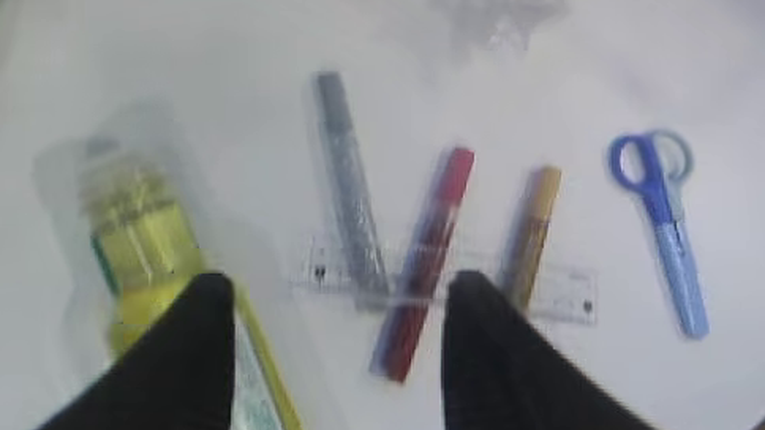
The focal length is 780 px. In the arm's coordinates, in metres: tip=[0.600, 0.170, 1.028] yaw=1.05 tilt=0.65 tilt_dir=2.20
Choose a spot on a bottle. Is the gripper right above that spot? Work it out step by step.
Bottle: at (144, 244)
Spot straight below the gripper: (165, 301)
Error right in the image ≈ -0.015 m
Error up in the image ≈ 0.024 m
Image right, in the arm's axes = (cos(yaw), sin(yaw)) = (cos(1.05), sin(1.05)) = (0.498, 0.867)
Image up, in the arm's axes = (-sin(yaw), cos(yaw)) = (-0.867, 0.498)
Move = error right · image right + error up · image up = -0.015 · (0.498, 0.867) + 0.024 · (-0.867, 0.498) = (-0.028, -0.001) m
Target = tip + move = (0.600, 0.170) + (-0.028, -0.001) = (0.572, 0.169) m
Length of the move = √((-0.028)² + (-0.001)²) = 0.028 m
Lined up (within 0.02 m)? 0.028 ≥ 0.02, so no
